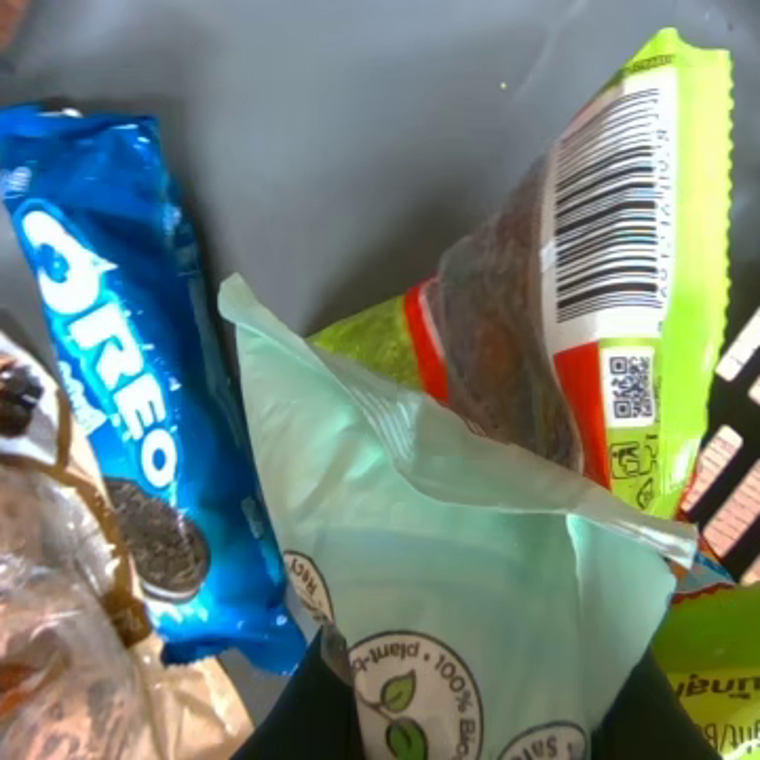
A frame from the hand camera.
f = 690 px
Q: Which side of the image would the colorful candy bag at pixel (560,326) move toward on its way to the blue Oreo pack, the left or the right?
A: left
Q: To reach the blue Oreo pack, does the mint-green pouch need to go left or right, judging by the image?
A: left
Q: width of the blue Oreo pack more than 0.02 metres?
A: yes
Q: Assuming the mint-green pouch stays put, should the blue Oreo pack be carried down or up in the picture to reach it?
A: down
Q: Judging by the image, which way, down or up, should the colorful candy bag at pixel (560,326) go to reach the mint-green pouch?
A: down
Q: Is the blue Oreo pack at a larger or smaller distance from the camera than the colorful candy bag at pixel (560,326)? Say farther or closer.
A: farther
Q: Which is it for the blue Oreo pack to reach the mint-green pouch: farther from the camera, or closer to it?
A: closer
